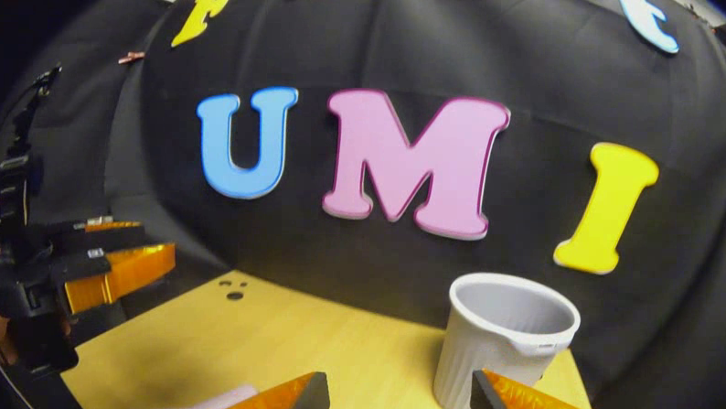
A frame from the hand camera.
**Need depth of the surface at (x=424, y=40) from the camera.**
0.463 metres.

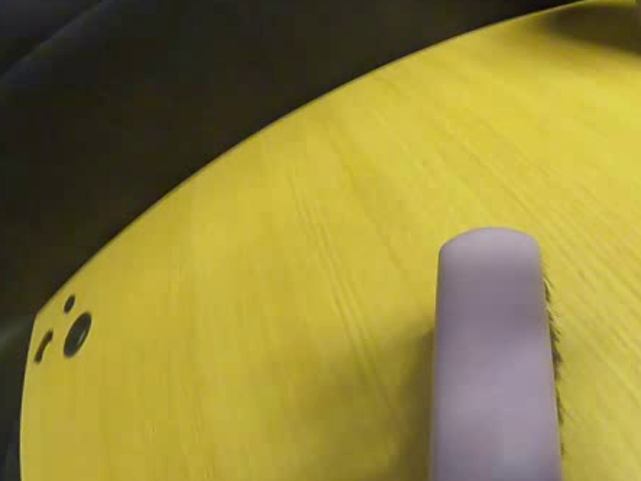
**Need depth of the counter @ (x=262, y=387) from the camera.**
0.235 metres.

